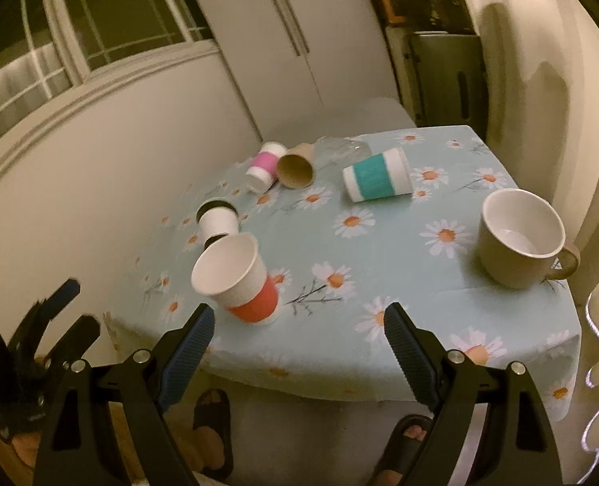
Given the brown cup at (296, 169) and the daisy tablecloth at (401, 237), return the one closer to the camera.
The daisy tablecloth.
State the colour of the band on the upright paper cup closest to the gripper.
The band is orange-red.
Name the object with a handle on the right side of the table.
It is a mug.
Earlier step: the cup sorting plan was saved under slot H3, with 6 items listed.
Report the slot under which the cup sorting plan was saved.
Slot H3
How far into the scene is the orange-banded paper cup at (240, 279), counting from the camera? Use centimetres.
~20.7cm.
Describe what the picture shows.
A gripper faces a table covered with a floral cloth, on which several paper cups, some upright and some tipped over, sit along with a mug.
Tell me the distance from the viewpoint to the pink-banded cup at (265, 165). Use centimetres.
~45.5cm.
